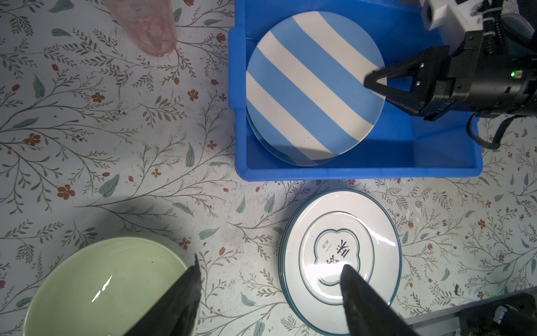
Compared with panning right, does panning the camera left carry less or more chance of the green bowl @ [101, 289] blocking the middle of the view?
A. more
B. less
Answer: A
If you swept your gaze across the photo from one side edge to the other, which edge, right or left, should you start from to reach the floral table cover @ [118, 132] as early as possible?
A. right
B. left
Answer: B
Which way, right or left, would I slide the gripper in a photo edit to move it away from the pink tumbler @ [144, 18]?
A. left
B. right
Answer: B
